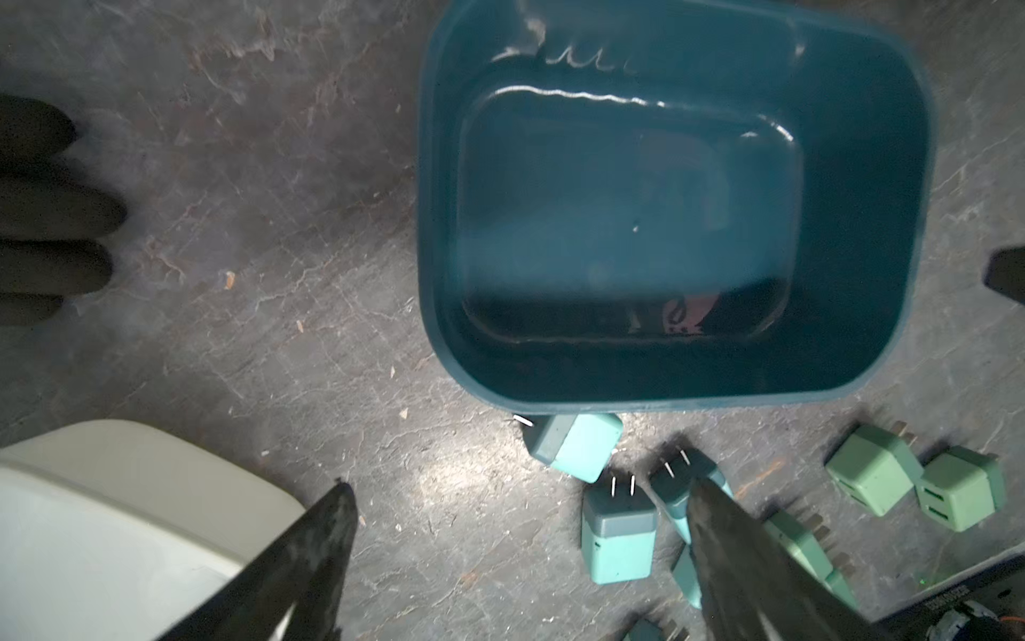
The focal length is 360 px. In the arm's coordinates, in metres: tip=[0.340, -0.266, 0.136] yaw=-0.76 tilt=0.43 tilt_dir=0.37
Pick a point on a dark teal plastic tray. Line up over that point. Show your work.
Dark teal plastic tray: pixel (678, 158)
Going straight down, the gripper lands at: (478, 385)
Gap right in the picture ≈ 0.121 m
Gap up in the picture ≈ 0.126 m
Picture right, in the arm's axes = (cos(yaw), sin(yaw)) = (cos(-0.76), sin(-0.76)) = (0.725, -0.689)
Picture up, in the arm's axes = (-sin(yaw), cos(yaw)) = (0.689, 0.725)
Move = gap right × picture right + gap up × picture up = 0.121 × (0.725, -0.689) + 0.126 × (0.689, 0.725) = (0.175, 0.008) m
Target = tip + move = (0.340, -0.266) + (0.175, 0.008) = (0.515, -0.258) m
Length of the move = √(0.175² + 0.008²) = 0.175 m
Lined up before the move (within 0.02 m)? 0.175 ≥ 0.02, so no
